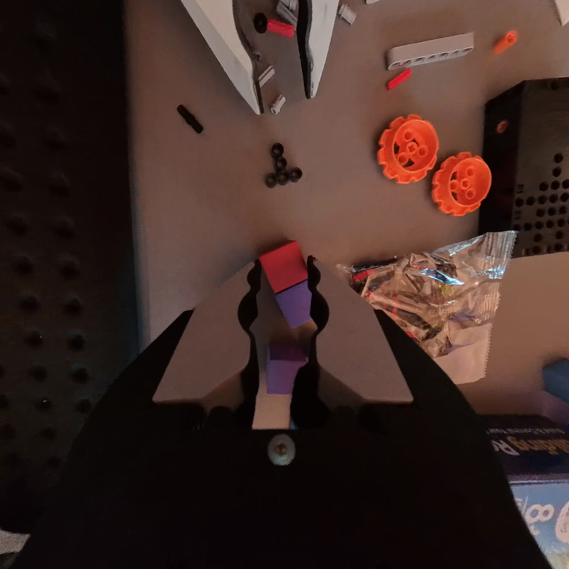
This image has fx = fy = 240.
I'd like to know which is nearer the camera: the surface at column 212, row 77 or the surface at column 364, row 393. -> That's the surface at column 364, row 393.
Guess how far the surface at column 253, row 343 is from the lens. Answer in cm. -> 7.9 centimeters, roughly.
please estimate depth for the surface at column 565, row 296
Answer in cm. -> Estimated at 19.8 centimeters.
